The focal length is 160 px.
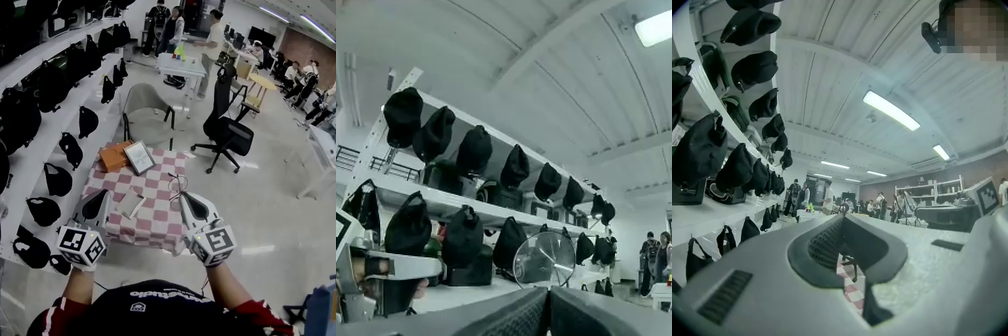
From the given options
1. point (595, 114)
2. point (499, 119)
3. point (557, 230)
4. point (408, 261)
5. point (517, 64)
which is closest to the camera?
point (408, 261)

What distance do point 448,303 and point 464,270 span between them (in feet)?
0.852

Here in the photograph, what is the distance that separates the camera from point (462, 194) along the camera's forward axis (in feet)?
2.885

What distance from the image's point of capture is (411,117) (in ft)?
2.058

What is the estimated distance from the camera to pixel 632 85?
134.7cm

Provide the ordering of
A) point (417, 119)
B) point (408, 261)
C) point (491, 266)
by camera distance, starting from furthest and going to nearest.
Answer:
point (491, 266) → point (417, 119) → point (408, 261)

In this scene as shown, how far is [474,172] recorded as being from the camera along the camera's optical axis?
0.778 meters

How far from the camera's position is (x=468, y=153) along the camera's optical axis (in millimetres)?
741

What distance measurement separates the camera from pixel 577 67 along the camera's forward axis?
56.02 inches

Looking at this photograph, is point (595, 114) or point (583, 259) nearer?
point (583, 259)

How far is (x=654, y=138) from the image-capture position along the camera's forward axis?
5.626ft

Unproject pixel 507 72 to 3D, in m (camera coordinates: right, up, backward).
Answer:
(0.001, 0.874, -1.478)

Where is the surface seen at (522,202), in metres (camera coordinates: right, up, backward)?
(0.128, -0.244, -1.131)

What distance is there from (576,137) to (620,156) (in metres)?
0.759

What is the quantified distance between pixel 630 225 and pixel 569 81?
13.399 feet

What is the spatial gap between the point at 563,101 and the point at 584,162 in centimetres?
127.7

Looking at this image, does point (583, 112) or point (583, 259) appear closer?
point (583, 259)

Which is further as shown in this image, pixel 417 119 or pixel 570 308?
pixel 417 119

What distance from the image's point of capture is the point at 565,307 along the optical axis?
0.067 meters

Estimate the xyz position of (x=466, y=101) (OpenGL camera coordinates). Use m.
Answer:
(-0.461, 0.800, -2.033)

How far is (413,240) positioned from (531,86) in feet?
5.836

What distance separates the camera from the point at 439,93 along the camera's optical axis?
1.945 m

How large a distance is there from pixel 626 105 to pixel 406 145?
211.6 cm
